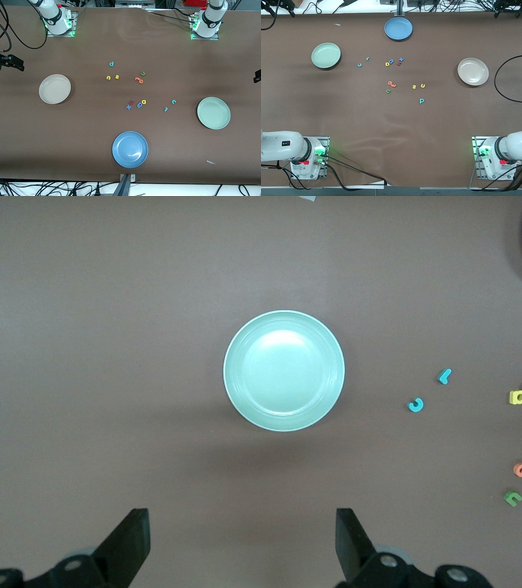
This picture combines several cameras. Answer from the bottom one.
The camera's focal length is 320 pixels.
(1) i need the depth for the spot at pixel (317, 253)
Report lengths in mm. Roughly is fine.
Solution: 509
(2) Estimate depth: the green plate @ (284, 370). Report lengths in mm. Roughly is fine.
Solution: 531
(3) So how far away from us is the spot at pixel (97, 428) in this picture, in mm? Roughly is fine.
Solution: 546
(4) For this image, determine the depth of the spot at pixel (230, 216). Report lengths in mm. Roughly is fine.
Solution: 497
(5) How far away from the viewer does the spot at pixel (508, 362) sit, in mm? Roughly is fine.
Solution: 545
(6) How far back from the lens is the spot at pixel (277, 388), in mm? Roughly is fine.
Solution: 535
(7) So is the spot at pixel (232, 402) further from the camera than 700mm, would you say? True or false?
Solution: false
